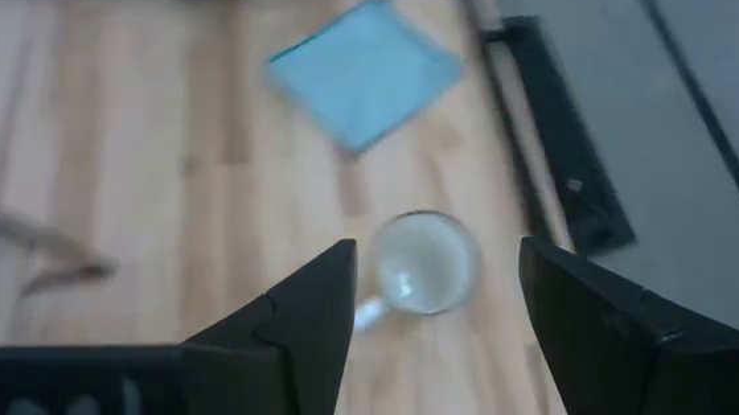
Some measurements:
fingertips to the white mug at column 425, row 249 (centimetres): 27.6
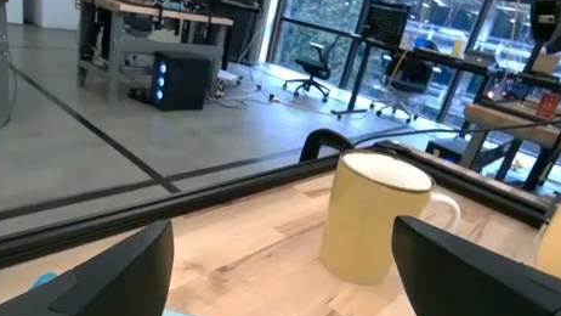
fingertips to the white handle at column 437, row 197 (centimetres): 34.8
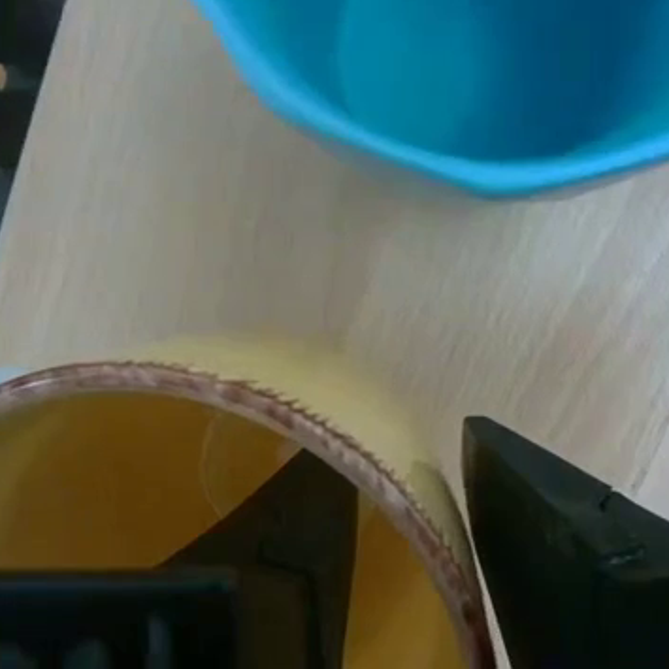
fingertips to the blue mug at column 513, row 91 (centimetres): 11.0
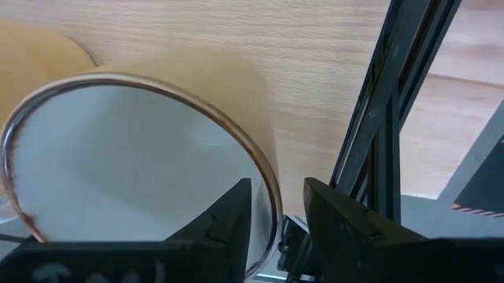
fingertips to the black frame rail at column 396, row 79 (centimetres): 9.5
